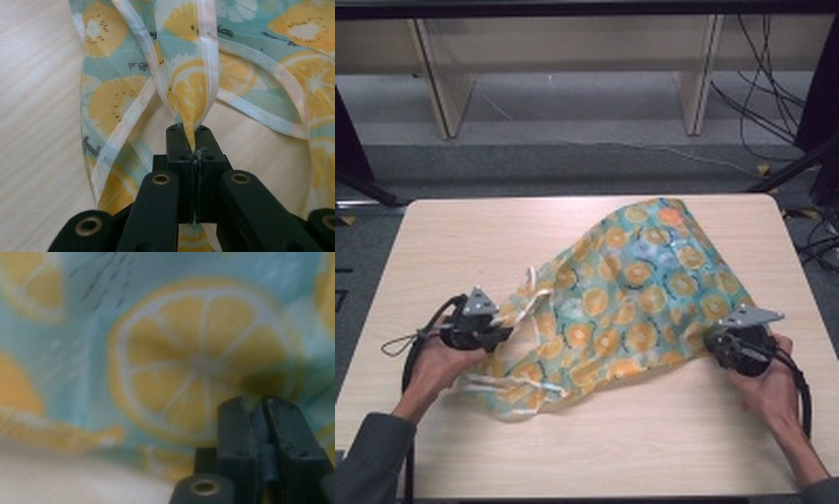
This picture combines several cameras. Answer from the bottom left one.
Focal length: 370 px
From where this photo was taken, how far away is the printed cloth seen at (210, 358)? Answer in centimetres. 11.4 centimetres.
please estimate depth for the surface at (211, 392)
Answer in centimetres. 11.7 centimetres.
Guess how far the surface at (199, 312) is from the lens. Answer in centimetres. 11.5 centimetres.
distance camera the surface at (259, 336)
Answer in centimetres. 11.1 centimetres.
